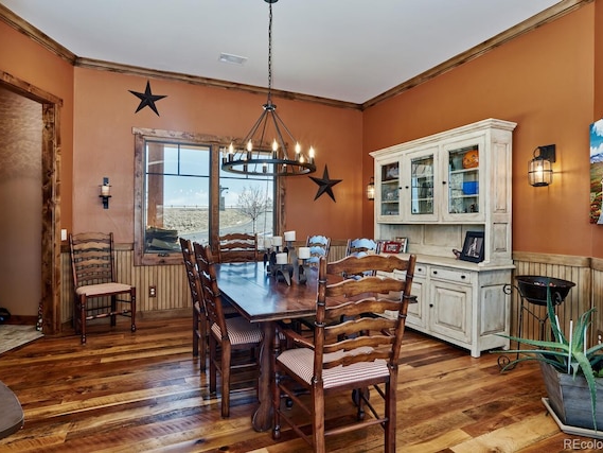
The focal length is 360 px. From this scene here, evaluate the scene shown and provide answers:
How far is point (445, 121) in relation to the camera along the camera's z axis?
176 inches

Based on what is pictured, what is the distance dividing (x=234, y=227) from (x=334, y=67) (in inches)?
97.8

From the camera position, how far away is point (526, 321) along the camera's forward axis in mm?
3551

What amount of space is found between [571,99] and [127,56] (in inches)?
181

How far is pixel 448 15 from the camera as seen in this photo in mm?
3401

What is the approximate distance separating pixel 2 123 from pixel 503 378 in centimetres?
582

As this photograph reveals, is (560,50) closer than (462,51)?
Yes

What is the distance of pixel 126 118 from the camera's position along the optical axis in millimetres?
4512

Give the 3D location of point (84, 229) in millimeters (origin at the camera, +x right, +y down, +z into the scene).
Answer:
(-2635, 39, 4332)

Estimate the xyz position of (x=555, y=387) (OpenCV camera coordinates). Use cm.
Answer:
(159, 101, 232)

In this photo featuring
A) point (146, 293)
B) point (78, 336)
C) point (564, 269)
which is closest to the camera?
point (564, 269)

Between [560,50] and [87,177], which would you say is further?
[87,177]

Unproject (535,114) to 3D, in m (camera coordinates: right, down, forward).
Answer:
(2.21, -1.06, 3.49)

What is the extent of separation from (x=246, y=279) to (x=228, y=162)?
3.44 feet

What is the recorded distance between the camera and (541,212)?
3.44 meters

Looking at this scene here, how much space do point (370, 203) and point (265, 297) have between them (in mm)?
3877

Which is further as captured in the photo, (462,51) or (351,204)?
(351,204)

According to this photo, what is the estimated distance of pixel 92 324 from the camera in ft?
14.2

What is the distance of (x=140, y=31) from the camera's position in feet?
12.0

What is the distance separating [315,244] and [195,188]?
6.72 ft

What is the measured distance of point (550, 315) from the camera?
8.28 ft

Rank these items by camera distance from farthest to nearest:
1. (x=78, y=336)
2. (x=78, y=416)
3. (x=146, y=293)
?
(x=146, y=293), (x=78, y=336), (x=78, y=416)

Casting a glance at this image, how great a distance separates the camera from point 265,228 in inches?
210
